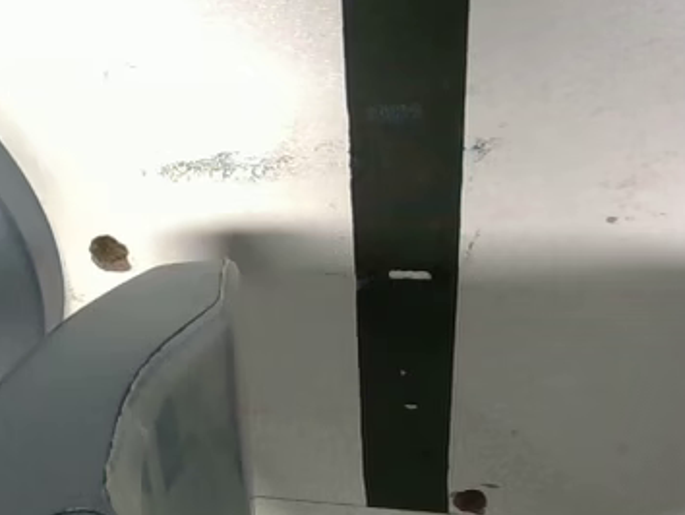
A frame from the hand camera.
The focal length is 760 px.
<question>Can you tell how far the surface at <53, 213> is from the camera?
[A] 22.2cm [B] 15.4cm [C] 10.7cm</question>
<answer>B</answer>
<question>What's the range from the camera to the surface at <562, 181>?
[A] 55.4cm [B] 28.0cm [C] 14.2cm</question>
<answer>C</answer>
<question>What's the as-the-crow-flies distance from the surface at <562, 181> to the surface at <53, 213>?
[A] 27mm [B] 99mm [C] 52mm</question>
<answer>B</answer>
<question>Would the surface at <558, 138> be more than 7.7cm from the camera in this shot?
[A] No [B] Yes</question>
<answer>B</answer>
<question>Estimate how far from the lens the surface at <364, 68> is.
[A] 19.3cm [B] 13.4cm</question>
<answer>B</answer>
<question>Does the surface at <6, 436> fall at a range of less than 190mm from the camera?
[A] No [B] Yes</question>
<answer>B</answer>
